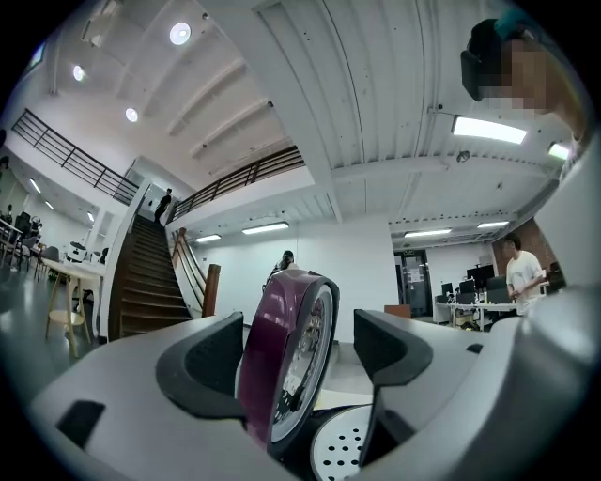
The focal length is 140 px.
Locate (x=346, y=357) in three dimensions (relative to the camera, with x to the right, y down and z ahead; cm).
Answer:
(81.4, 199.1, 198.7)

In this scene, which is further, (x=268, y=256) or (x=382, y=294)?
(x=268, y=256)

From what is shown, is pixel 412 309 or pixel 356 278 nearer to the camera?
pixel 356 278

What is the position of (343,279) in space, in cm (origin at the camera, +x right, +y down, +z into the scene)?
(81.7, 69.9, 256.1)

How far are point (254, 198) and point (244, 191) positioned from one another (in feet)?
1.289

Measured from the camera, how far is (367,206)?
2634 millimetres

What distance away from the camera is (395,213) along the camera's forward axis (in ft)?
9.082

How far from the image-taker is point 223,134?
14.201ft

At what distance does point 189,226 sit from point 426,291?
25.560ft

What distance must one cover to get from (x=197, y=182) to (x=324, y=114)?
6839mm

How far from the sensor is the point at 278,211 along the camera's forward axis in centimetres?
300.1

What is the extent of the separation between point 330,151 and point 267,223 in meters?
2.326

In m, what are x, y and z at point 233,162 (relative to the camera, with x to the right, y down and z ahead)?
(-3.038, -3.685, 5.633)

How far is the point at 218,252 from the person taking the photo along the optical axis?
418.6 cm

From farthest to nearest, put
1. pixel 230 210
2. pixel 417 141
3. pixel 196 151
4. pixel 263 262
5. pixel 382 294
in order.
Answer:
pixel 196 151 → pixel 263 262 → pixel 230 210 → pixel 382 294 → pixel 417 141

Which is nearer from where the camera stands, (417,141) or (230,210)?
(417,141)

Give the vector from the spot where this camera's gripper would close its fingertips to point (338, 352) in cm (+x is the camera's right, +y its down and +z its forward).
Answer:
(67.0, 188.3, 196.2)

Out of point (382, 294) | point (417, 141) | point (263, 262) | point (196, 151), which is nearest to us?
point (417, 141)

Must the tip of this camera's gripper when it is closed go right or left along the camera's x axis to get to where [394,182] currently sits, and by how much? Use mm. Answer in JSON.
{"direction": "right", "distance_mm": 1535}

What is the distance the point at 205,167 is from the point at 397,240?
8.616 m

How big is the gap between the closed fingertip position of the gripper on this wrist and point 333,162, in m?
2.055

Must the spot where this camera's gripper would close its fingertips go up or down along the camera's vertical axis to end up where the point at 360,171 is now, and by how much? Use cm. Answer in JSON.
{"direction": "up", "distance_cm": 100.8}

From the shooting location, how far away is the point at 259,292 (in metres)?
3.137

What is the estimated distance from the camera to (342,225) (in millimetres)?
2917

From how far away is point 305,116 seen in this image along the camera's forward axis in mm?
1035

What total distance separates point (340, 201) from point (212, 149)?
237.18 inches

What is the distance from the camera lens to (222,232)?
4.096 meters
